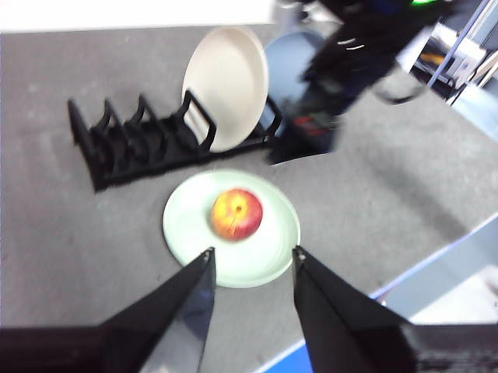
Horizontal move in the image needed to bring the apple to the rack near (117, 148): left.
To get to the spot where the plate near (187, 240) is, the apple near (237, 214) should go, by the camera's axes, 72 millimetres left, 39 millimetres down and 24 millimetres forward.
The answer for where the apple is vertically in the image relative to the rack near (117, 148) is down.
